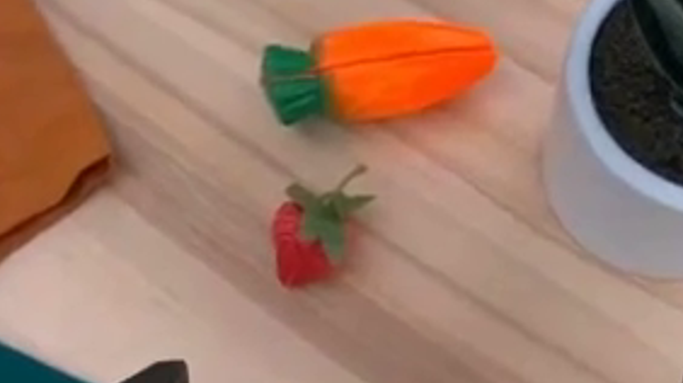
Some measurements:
Query: What's the orange toy carrot's width?
Result: Roughly 3.5 centimetres.
Query: what length is the orange toy carrot
Result: Roughly 9.2 centimetres.
Query: So how far away from us is the small red strawberry in this picture?
Result: Roughly 29.4 centimetres.
